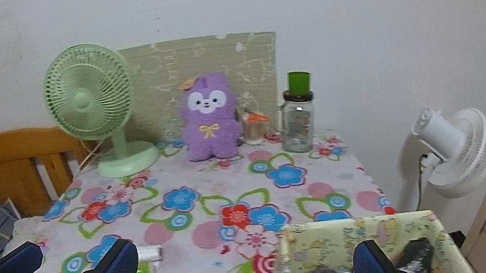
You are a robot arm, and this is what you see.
<question>Drawing a vertical line through the purple plush toy, how many of the green desk fan located at (87,80) and the purple plush toy lie strictly to its left in the picture: none or one? Return JSON.</question>
<answer>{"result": "one"}</answer>
<question>If every pixel's x is replaced by image width minus x, does the white fan located at (462,142) then sit to the left or right of the purple plush toy? Return JSON.</question>
<answer>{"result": "left"}</answer>
<question>If the items were listed from top to bottom as they appear in the image, would the purple plush toy come after the green desk fan located at (87,80)? Return JSON.</question>
<answer>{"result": "yes"}</answer>
<question>From the camera's view, the space between the green desk fan located at (87,80) and the white fan located at (462,142) lies on which side of the green desk fan located at (87,80), left or right? Return JSON.</question>
<answer>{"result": "right"}</answer>
<question>If this photo were flipped upside down, would the green desk fan located at (87,80) appear below the purple plush toy? Return JSON.</question>
<answer>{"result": "yes"}</answer>
